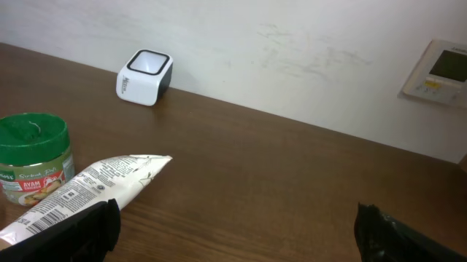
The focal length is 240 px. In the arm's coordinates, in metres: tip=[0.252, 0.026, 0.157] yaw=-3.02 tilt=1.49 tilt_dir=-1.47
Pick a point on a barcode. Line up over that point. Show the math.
Barcode: at (55, 215)
Spot straight below the gripper: below the image
Offset right in the image ≈ -0.134 m
Offset up in the image ≈ 0.078 m
Image right, in the arm's axes = (cos(yaw), sin(yaw)) = (cos(-3.02), sin(-3.02)) = (-0.993, -0.121)
Image up, in the arm's axes = (-sin(yaw), cos(yaw)) = (0.121, -0.993)
Move = offset right · image right + offset up · image up = -0.134 · (-0.993, -0.121) + 0.078 · (0.121, -0.993) = (0.143, -0.061) m
Target = tip + move = (0.252, 0.026) + (0.143, -0.061) = (0.395, -0.035) m
Distance to move = √(0.143² + (-0.061)²) = 0.155 m
Lined up already (within 0.02 m)? 0.155 ≥ 0.02, so no
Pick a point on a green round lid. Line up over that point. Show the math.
Green round lid: at (34, 138)
Spot straight below the gripper: below the image
Offset right in the image ≈ -0.181 m
Offset up in the image ≈ 0.132 m
Image right, in the arm's axes = (cos(yaw), sin(yaw)) = (cos(-3.02), sin(-3.02)) = (-0.993, -0.121)
Image up, in the arm's axes = (-sin(yaw), cos(yaw)) = (0.121, -0.993)
Move = offset right · image right + offset up · image up = -0.181 · (-0.993, -0.121) + 0.132 · (0.121, -0.993) = (0.196, -0.109) m
Target = tip + move = (0.252, 0.026) + (0.196, -0.109) = (0.448, -0.083) m
Distance to move = √(0.196² + (-0.109)²) = 0.224 m
Lined up already (within 0.02 m)? 0.224 ≥ 0.02, so no
